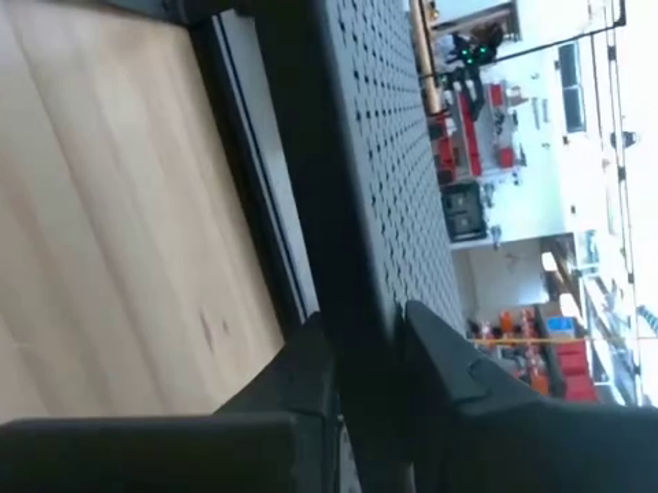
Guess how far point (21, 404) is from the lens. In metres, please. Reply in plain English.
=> The range from the camera to point (21, 404) is 0.152m.
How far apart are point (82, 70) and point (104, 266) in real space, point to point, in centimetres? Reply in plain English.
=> A straight line from point (82, 70) to point (104, 266) would be 8.8cm long.
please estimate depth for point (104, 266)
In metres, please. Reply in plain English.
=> Point (104, 266) has a depth from the camera of 0.193m.
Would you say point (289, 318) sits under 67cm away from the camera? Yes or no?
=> yes
